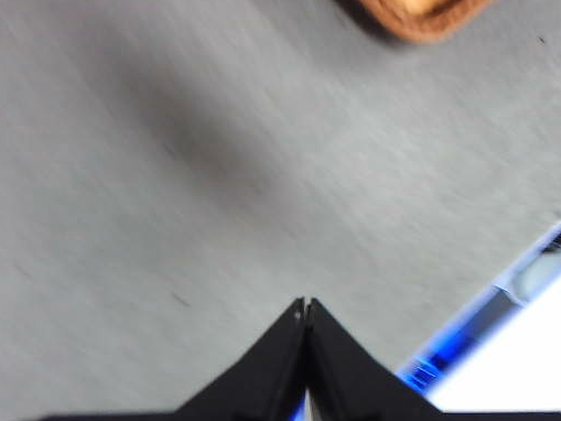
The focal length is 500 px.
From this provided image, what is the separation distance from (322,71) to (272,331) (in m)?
0.35

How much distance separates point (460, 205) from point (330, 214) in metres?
0.11

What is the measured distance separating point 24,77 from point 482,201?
39.3 cm

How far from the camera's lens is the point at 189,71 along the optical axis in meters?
0.43

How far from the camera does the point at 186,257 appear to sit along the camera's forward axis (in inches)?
15.55

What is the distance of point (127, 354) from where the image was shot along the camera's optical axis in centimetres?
37.9

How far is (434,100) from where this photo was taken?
42.2cm

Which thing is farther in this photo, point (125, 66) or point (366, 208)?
point (125, 66)

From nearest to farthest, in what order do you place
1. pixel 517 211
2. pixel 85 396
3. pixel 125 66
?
pixel 85 396 < pixel 517 211 < pixel 125 66

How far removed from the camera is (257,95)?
16.73 inches

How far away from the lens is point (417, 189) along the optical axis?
0.41 meters

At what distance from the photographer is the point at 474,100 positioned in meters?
0.42

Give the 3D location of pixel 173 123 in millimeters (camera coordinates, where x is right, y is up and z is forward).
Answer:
(-88, 72, 422)

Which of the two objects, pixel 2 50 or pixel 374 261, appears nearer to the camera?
pixel 374 261

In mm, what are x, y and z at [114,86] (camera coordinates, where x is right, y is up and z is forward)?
(-139, 104, 430)

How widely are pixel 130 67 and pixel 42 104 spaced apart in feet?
0.25

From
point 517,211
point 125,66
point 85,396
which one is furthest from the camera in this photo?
point 125,66

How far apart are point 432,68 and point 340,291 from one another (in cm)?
20.8

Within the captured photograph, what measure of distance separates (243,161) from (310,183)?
58 mm

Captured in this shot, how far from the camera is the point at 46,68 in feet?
1.43

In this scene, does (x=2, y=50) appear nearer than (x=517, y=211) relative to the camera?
No

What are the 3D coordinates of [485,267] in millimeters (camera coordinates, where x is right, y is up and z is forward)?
(163, -45, 391)

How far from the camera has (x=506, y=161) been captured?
410 mm
